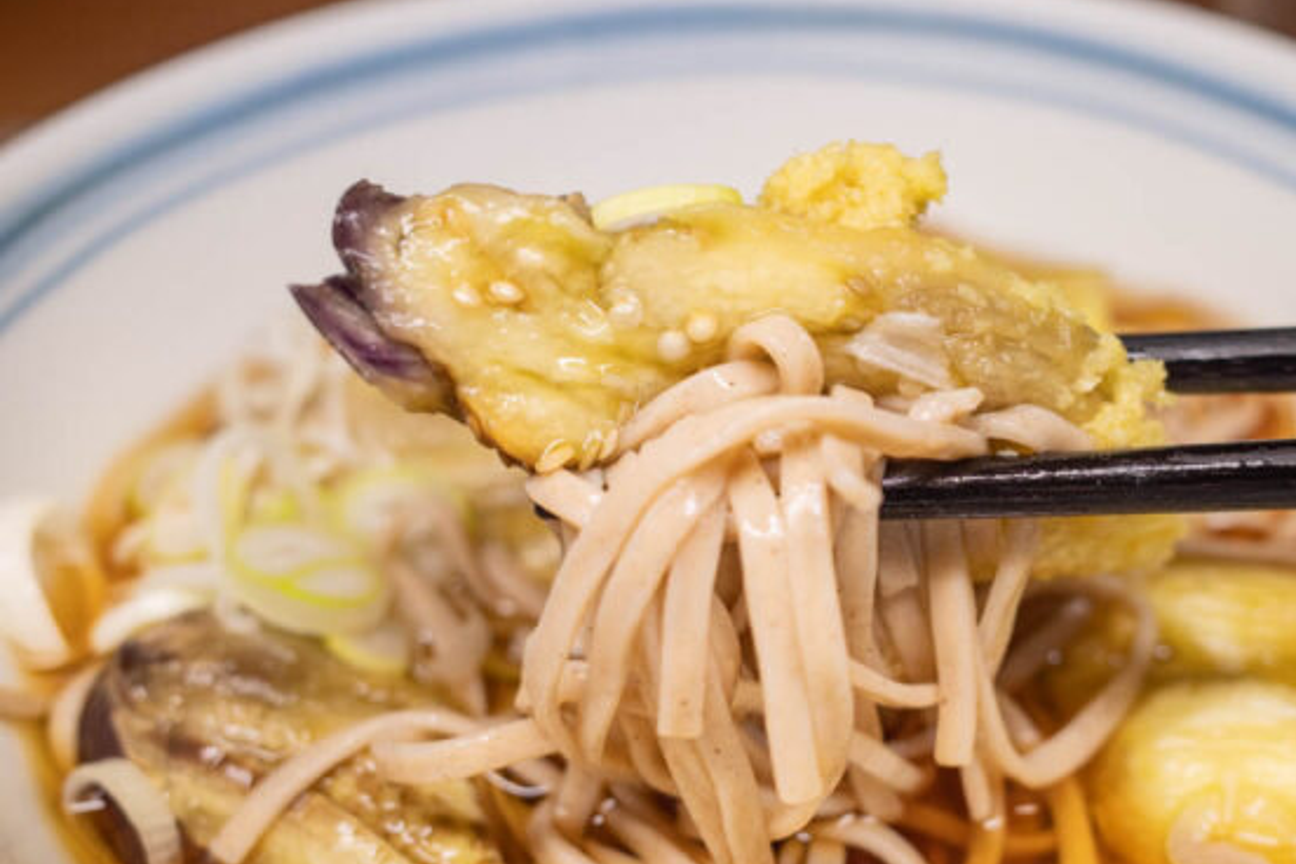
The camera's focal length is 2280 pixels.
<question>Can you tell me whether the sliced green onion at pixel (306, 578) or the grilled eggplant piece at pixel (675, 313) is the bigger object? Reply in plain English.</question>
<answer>Judging true size, the larger of the sliced green onion at pixel (306, 578) and the grilled eggplant piece at pixel (675, 313) is the grilled eggplant piece.</answer>
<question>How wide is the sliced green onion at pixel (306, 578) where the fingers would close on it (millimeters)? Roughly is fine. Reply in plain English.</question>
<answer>Measured across, the sliced green onion at pixel (306, 578) comes to 14 millimetres.</answer>
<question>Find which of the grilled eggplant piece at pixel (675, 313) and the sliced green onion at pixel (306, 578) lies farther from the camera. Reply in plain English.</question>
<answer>From the camera's viewpoint, the farther of the grilled eggplant piece at pixel (675, 313) and the sliced green onion at pixel (306, 578) is the sliced green onion.</answer>
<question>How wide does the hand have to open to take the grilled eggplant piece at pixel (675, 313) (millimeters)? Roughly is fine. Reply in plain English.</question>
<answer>For the grilled eggplant piece at pixel (675, 313), the width is 27 millimetres.</answer>
